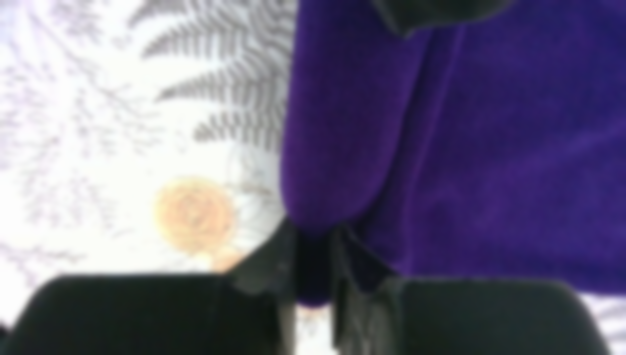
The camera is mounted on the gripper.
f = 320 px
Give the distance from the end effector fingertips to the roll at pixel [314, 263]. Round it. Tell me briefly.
About 3 cm.
